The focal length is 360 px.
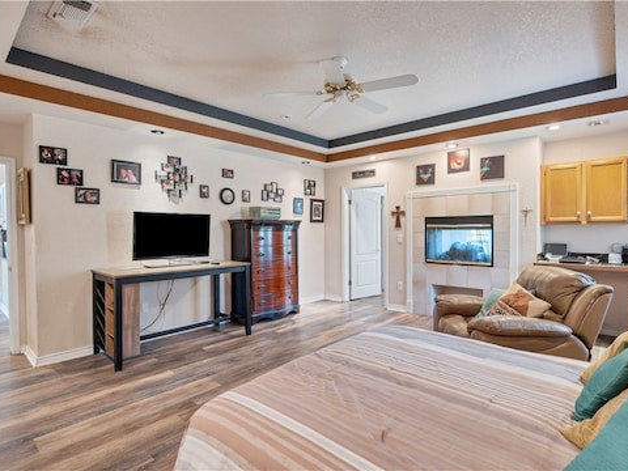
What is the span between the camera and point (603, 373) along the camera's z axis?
4.21 feet

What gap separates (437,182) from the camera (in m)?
5.20

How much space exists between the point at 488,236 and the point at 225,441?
451 cm

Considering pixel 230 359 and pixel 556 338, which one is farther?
pixel 230 359

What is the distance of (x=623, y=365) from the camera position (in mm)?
1219

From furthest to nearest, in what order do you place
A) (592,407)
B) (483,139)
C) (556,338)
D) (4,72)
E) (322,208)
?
(322,208), (483,139), (4,72), (556,338), (592,407)

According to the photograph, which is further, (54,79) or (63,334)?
(63,334)

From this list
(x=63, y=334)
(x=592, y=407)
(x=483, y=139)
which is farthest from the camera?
(x=483, y=139)

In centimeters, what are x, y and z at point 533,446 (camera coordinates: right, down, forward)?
(68, 66, 110)

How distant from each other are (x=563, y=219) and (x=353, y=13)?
3.63 m

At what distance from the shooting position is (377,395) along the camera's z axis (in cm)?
144

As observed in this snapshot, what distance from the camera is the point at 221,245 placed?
16.6 feet

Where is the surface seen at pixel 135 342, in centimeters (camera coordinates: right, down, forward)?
(-176, 105, 359)

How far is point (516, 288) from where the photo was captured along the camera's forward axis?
3.07 meters

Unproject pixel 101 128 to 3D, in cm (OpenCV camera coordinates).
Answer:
(-226, -114, 389)

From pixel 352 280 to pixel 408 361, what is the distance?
471cm

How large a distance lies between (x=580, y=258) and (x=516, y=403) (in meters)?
3.77

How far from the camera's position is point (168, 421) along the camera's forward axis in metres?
2.48

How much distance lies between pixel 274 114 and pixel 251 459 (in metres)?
4.01

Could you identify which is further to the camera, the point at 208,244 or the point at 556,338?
the point at 208,244

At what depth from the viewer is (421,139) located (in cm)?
492

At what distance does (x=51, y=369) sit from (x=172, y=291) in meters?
1.41

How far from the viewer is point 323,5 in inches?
90.8
